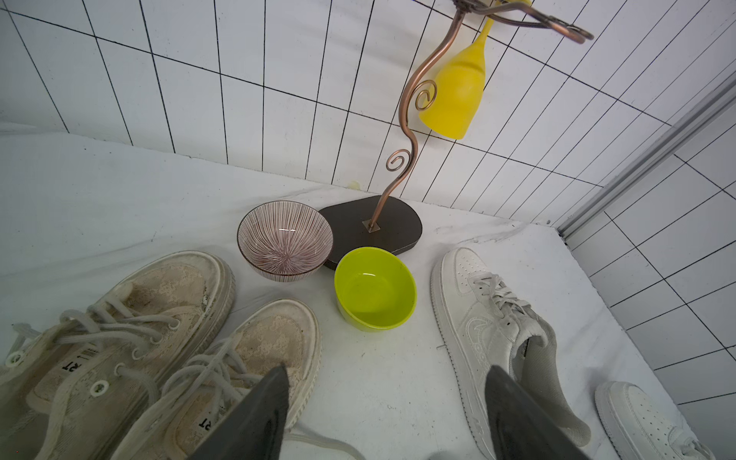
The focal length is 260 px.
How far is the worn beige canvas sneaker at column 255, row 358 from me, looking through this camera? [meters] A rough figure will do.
Around 0.24 m.
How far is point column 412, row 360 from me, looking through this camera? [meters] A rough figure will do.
Around 0.34 m.
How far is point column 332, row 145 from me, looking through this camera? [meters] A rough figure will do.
Around 0.46 m.
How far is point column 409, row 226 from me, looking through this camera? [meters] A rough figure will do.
Around 0.47 m.
